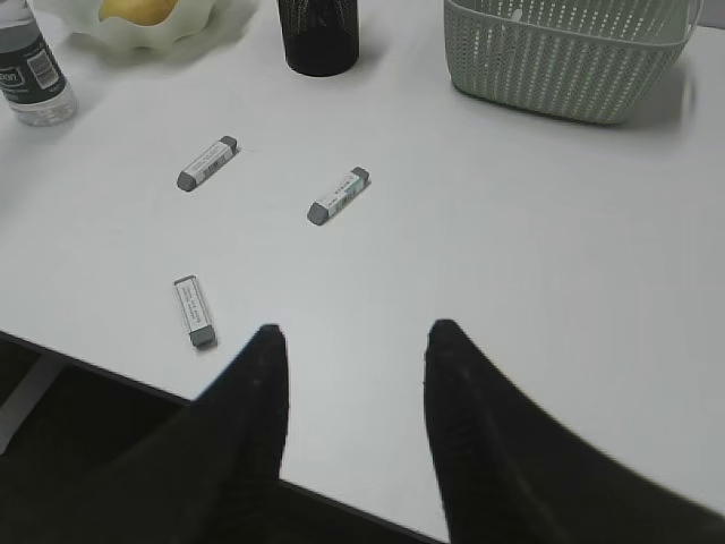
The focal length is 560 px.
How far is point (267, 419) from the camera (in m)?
0.096
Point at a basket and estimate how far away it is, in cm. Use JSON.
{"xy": [574, 59], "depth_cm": 45.7}
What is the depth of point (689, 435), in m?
0.333
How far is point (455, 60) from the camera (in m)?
0.514
